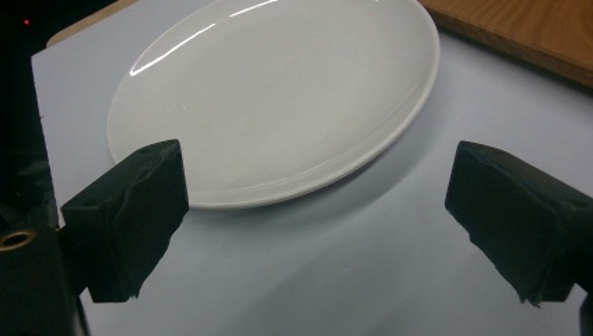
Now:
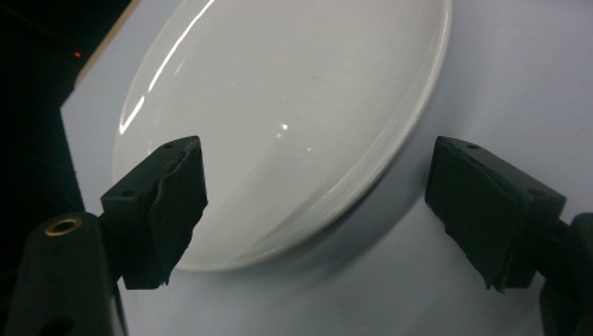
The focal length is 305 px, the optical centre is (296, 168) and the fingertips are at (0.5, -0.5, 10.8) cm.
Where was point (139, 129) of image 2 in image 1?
[133, 101]
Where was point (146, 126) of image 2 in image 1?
[142, 100]
